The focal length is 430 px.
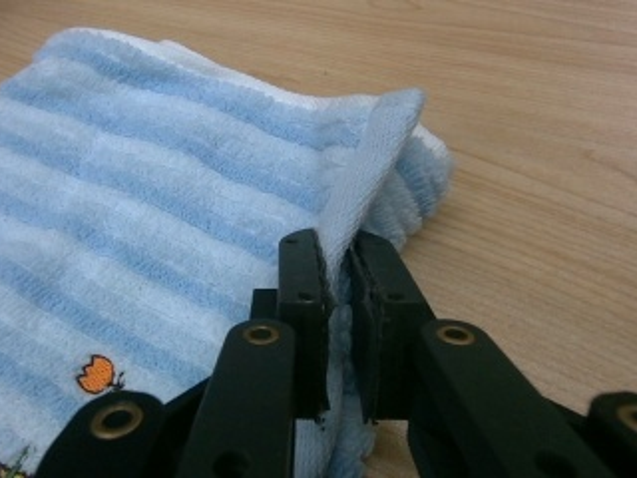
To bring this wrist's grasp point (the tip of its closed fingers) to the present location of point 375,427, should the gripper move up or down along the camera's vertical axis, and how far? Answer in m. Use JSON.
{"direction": "down", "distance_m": 0.029}

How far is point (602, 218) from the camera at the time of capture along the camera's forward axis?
0.123m

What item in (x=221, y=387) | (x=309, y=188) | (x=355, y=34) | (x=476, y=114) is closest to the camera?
(x=221, y=387)

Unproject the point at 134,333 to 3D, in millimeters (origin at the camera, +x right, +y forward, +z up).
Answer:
(-37, 84, -19)

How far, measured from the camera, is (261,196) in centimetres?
9.7

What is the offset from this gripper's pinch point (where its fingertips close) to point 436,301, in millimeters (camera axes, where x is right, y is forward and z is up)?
(28, 1, -10)

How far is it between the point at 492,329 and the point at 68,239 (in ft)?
0.335

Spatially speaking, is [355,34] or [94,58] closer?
[94,58]

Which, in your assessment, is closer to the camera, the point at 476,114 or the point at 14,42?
the point at 476,114

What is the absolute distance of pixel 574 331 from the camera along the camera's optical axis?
108 millimetres

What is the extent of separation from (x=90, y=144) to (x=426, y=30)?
12.6 cm

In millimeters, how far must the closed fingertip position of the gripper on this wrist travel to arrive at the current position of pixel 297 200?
24

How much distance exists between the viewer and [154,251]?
0.298 ft

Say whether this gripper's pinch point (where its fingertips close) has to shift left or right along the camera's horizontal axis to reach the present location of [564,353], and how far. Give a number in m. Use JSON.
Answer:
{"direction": "right", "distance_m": 0.056}

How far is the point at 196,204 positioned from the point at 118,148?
0.031 meters

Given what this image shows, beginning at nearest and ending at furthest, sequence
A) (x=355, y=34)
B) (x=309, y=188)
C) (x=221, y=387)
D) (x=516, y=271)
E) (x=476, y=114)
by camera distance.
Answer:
(x=221, y=387), (x=309, y=188), (x=516, y=271), (x=476, y=114), (x=355, y=34)

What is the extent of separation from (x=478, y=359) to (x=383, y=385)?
18 mm

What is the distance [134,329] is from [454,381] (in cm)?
6.0

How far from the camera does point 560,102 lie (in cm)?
14.4

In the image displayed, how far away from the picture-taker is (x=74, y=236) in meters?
0.093

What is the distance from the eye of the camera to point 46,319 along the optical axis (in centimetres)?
8.4

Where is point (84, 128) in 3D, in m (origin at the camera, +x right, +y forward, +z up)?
(-0.064, 0.114, 0.030)

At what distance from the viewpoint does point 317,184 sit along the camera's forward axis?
96 millimetres

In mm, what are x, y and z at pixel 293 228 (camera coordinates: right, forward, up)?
(-5, 93, 2)

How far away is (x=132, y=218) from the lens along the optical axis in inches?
3.72

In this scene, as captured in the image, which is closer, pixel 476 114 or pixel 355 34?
pixel 476 114

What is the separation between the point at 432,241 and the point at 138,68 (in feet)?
0.318
